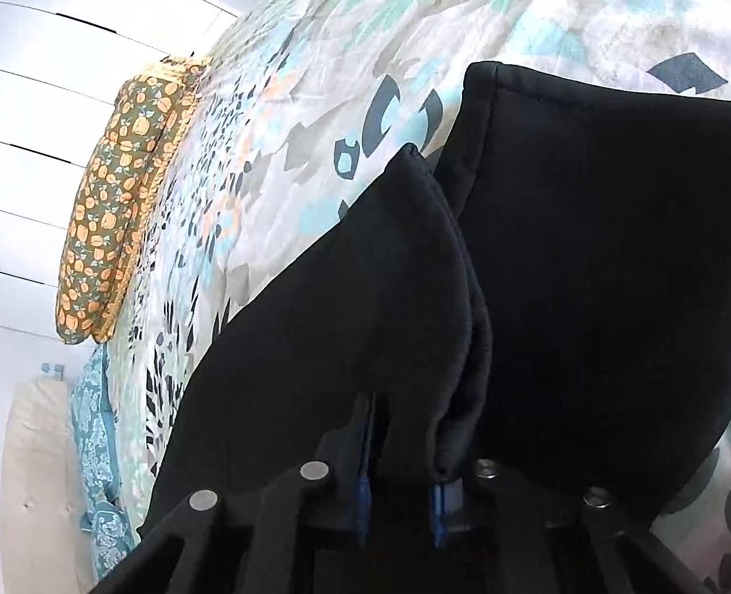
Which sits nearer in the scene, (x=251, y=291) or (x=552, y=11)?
(x=552, y=11)

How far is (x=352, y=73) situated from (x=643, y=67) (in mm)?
205

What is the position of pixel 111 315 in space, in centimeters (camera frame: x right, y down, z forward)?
(-90.4, 5.7, 105.8)

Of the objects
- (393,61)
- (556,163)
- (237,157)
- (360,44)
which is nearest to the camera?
(556,163)

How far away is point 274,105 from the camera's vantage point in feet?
1.11

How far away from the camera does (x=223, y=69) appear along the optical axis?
0.66 meters

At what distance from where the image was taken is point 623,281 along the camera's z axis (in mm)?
77

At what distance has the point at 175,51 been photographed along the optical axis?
1.55 meters

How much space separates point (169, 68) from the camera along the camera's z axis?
72.4 cm

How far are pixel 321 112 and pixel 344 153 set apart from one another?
74 millimetres

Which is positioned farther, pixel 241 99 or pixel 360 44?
pixel 241 99

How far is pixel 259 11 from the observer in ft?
2.12

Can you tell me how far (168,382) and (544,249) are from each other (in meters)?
0.49

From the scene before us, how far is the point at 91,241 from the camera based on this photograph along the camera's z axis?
83.5cm

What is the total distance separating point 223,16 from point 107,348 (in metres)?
1.94

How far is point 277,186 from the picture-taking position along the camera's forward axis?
277mm

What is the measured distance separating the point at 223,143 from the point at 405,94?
0.36 metres

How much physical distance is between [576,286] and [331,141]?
0.19 meters

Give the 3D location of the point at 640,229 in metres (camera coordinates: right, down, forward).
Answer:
(0.071, -0.019, 0.074)

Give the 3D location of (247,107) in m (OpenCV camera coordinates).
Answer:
(-0.156, -0.243, 0.406)

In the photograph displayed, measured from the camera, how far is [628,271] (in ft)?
0.25

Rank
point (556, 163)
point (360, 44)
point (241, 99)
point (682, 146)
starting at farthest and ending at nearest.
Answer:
point (241, 99)
point (360, 44)
point (556, 163)
point (682, 146)

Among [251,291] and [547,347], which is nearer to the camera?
[547,347]
